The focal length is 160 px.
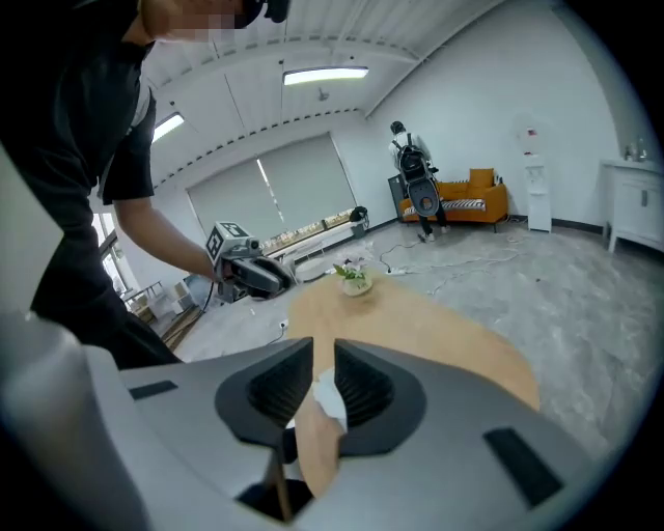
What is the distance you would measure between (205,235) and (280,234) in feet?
5.447

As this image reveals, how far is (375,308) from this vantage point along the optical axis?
509 millimetres

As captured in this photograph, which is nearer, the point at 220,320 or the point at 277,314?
the point at 277,314

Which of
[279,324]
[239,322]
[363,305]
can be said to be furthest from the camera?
[239,322]

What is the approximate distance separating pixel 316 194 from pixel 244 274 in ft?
11.201

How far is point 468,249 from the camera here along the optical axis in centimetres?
132.1

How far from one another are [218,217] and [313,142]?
2.664 meters

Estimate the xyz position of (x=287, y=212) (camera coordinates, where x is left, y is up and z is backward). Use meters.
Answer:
(0.770, 1.097, -3.256)

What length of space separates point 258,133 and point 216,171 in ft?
3.821

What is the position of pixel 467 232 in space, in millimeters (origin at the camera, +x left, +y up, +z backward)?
(-1928, 398, -1632)

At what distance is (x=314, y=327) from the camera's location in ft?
1.753

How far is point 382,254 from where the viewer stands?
84.38 inches

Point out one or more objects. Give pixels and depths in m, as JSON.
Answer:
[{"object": "pack", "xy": [330, 399], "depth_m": 0.262}]

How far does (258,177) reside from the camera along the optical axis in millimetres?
2919

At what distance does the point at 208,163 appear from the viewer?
7.710 feet

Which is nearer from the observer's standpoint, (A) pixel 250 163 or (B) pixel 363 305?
(B) pixel 363 305

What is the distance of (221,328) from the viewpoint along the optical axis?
178.6 cm

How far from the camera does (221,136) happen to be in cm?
200.9
